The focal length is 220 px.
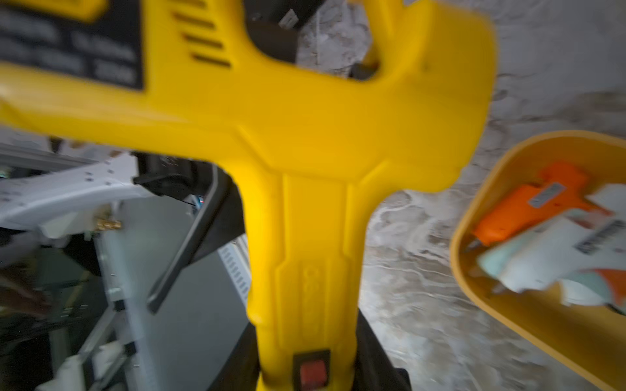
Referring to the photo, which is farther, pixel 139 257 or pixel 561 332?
pixel 139 257

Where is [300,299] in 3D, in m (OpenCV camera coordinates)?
(-0.002, 0.026, 0.058)

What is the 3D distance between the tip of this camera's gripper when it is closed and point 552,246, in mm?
213

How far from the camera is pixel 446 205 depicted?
0.903ft

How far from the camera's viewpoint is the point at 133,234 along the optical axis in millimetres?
619

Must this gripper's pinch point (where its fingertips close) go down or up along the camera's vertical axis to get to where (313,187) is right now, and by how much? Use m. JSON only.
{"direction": "up", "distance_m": 0.052}

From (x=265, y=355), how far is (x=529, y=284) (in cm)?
23.9

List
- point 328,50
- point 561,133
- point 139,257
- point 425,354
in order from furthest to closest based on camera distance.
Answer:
point 139,257
point 328,50
point 425,354
point 561,133

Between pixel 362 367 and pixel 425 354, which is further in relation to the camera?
pixel 425 354

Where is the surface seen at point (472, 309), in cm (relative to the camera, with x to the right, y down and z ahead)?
(18.9, 12.3, 25.2)

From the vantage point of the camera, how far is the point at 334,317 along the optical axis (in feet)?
0.202

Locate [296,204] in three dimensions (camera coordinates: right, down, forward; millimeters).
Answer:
(-3, 2, 51)

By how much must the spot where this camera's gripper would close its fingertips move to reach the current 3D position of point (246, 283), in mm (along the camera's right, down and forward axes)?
(-116, 106, 316)

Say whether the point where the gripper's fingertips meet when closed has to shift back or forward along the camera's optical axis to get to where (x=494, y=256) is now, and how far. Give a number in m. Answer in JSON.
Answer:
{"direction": "forward", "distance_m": 0.128}

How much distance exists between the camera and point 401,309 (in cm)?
28.6

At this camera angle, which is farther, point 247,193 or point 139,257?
point 139,257

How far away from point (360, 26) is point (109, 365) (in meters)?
0.974

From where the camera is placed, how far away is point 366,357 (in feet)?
0.218

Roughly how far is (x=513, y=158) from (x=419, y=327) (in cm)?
20.6

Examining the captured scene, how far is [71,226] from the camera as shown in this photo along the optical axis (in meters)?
0.677

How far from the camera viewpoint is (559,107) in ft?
0.772

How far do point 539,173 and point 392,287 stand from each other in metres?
0.197

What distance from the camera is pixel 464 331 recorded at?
0.253m

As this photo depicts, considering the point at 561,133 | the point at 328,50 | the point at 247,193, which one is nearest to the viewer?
the point at 247,193

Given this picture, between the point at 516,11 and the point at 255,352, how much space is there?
16.30 inches

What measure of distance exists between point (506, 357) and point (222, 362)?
0.440 m

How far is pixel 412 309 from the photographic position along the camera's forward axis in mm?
280
